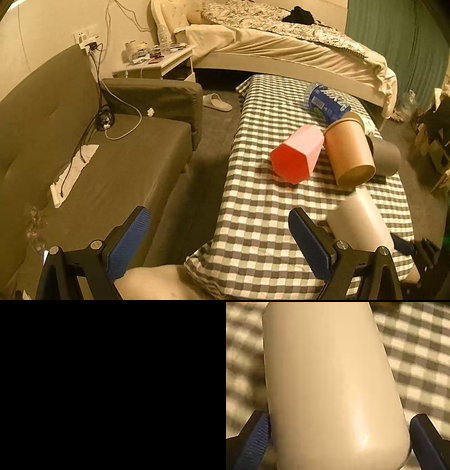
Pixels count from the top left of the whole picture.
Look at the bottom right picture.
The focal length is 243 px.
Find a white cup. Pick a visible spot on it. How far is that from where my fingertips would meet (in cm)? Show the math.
Where the fingertips would meet: pixel (342, 418), depth ≈ 12.9 cm
White cup: pixel (328, 383), depth ≈ 10.1 cm
Ahead = object depth - fingertip depth = 10.1 - 12.9 = -2.8 cm
Right of the fingertips ≈ -0.6 cm
Down from the fingertips ≈ -2.3 cm
Total distance = √(ahead² + right² + down²) = √((-2.8)² + (-0.6)² + (-2.3)²) = 3.7 cm
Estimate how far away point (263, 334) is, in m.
0.133
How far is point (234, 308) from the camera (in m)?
0.201
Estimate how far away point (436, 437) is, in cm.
8.8
